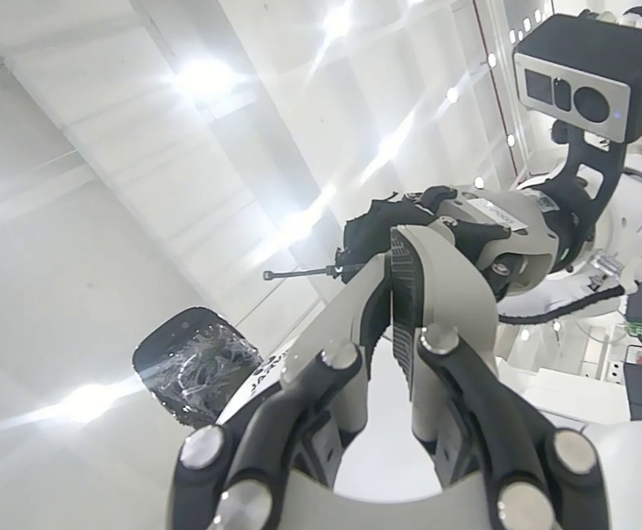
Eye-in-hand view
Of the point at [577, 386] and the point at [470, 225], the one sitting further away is the point at [577, 386].
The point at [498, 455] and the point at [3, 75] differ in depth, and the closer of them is the point at [498, 455].
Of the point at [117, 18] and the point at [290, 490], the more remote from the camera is the point at [117, 18].
